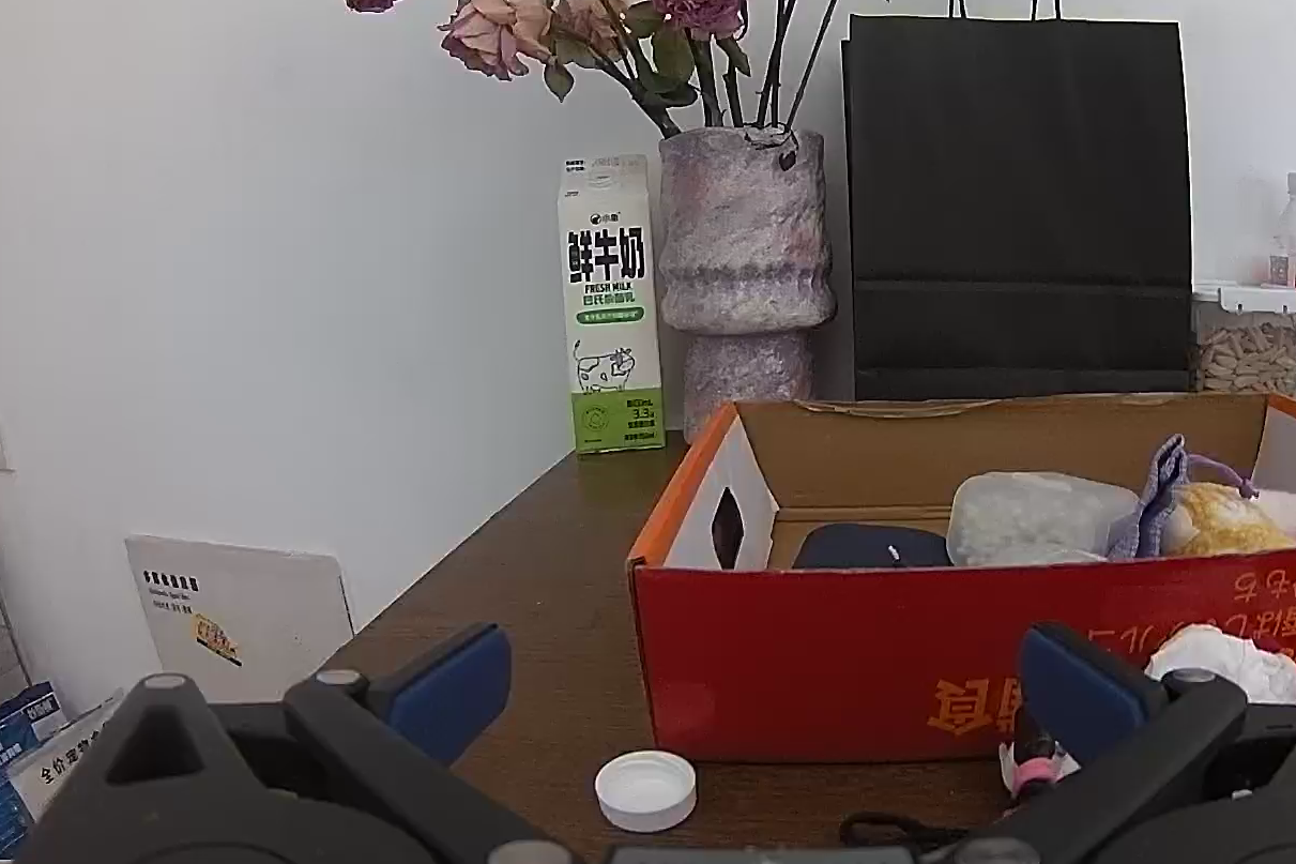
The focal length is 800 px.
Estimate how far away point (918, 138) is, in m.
0.538
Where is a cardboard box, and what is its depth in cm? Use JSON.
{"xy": [763, 658], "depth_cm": 22.5}
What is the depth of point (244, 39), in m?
0.678
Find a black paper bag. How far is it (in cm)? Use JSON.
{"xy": [1019, 161], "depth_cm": 53.1}
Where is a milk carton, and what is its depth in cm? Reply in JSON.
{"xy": [614, 403], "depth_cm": 61.7}
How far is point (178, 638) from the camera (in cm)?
88.0
